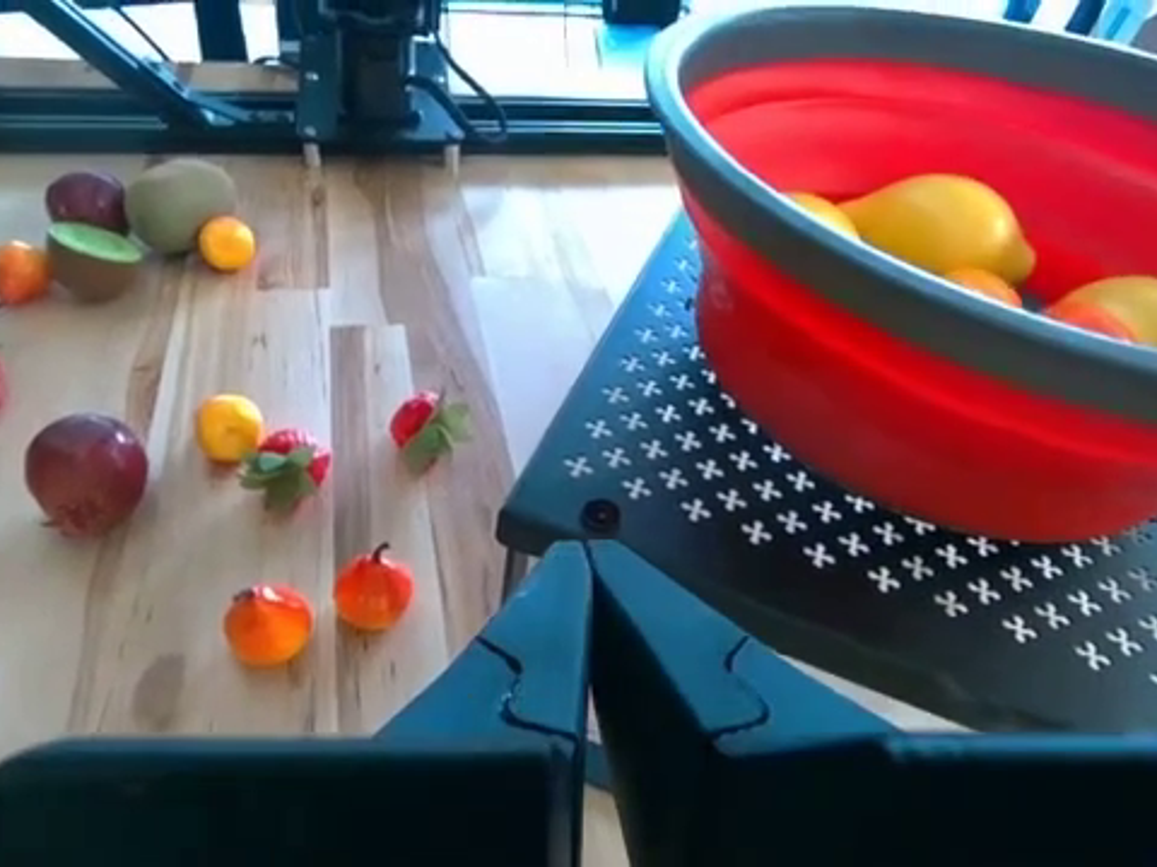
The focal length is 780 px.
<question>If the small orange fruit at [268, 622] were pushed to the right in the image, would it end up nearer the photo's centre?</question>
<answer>Yes.</answer>
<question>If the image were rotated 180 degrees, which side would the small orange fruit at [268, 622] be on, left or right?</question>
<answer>Right.</answer>
